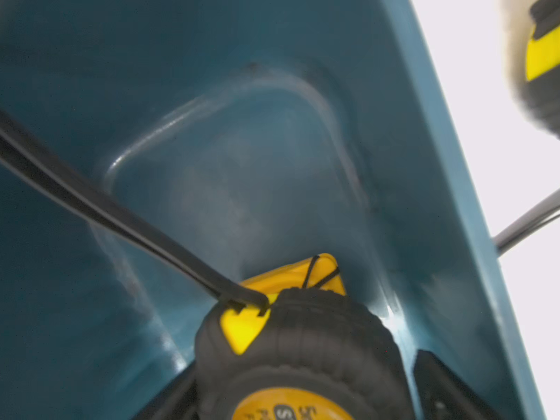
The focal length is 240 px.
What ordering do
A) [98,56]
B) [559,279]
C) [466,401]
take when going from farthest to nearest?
[559,279], [98,56], [466,401]

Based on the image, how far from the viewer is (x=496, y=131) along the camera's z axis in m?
0.11

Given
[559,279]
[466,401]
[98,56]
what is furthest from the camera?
[559,279]

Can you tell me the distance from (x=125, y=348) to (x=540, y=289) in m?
0.23

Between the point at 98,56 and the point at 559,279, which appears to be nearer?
the point at 98,56

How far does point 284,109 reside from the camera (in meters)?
0.11

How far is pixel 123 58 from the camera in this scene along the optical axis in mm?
83

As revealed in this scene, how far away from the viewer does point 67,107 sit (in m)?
0.09

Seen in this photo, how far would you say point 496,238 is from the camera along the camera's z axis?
0.368 ft

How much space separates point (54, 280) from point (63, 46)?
0.10 m

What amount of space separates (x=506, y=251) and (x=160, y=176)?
0.595 ft

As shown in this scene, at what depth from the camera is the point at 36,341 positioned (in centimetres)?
11.2

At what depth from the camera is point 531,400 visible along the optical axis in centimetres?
6.8

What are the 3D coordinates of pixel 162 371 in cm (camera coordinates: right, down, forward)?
(-7.1, 9.3, 14.7)

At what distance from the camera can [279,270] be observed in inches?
4.58

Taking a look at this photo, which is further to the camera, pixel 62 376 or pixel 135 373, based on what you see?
pixel 135 373

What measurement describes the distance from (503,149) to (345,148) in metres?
0.08

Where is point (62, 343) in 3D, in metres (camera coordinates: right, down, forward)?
(-0.103, 0.060, 0.118)

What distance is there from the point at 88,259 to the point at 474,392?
17.5cm

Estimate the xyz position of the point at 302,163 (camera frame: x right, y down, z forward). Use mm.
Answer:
(12, -21, 114)

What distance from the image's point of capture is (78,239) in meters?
0.13

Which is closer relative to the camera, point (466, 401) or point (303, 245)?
point (466, 401)

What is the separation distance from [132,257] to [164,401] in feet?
0.30
